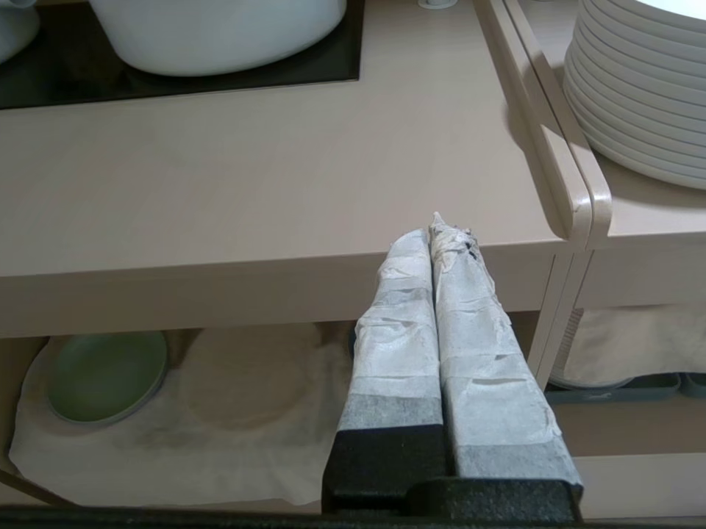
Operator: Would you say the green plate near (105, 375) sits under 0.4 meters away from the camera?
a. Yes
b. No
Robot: b
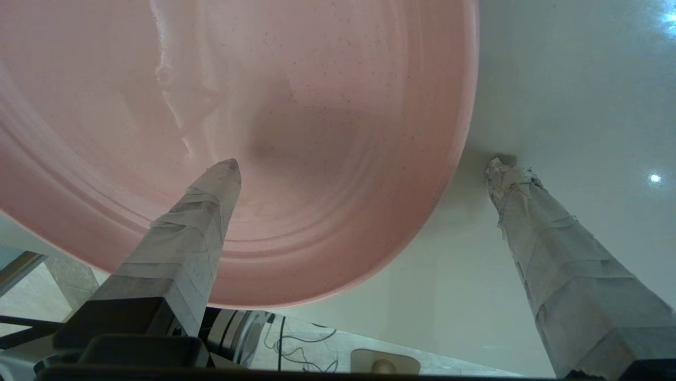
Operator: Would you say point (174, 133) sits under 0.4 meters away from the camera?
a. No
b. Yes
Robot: b
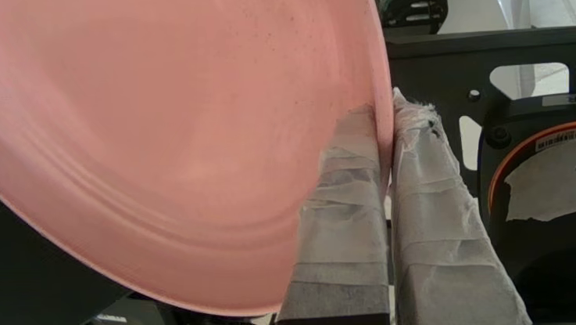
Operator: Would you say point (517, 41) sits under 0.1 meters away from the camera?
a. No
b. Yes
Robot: a
